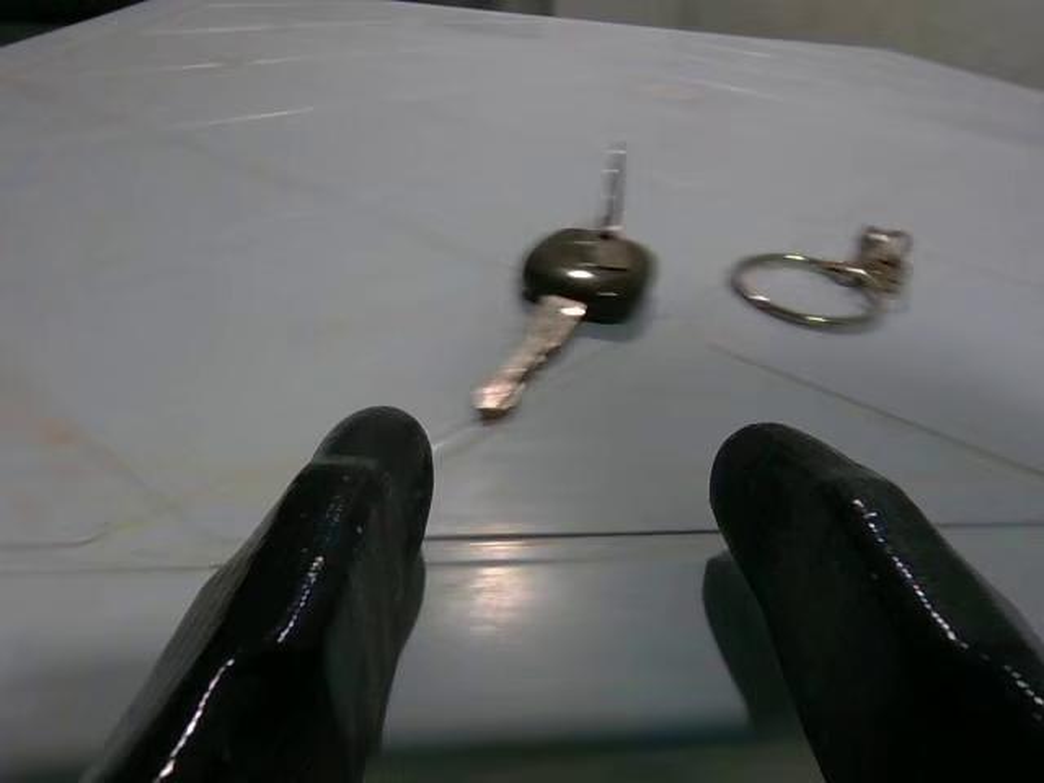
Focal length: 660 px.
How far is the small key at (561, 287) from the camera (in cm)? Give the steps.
Actual span ~ 2.9 cm
Edges: (525, 258), (605, 322)
Span in pixels = sqrt((605 - 525)**2 + (322 - 258)**2) = 102 px
Depth = focal length * actual span / span in pixels = 660 * 2.9 / 102 = 18.8 cm
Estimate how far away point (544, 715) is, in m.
0.094
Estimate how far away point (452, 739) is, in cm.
8.9
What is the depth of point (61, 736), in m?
0.085
